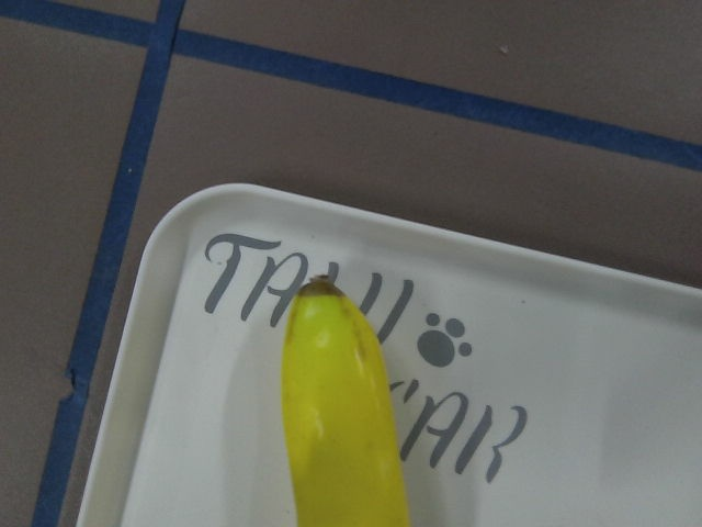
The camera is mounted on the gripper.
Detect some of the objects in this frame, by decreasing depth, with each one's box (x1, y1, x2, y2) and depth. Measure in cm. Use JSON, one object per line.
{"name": "white plastic tray", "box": [78, 184, 702, 527], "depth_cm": 18.5}
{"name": "yellow banana", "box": [282, 277, 410, 527], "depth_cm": 15.2}

